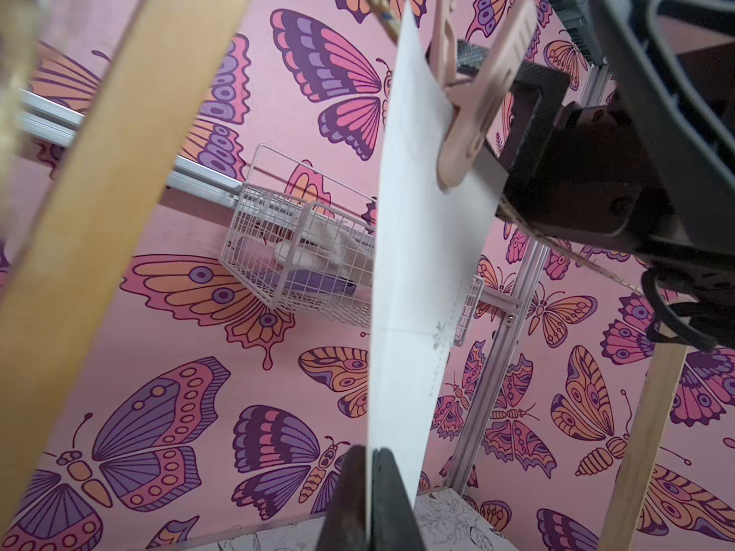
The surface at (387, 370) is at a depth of 0.10 m.
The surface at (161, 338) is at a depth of 0.43 m.
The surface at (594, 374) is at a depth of 0.73 m.
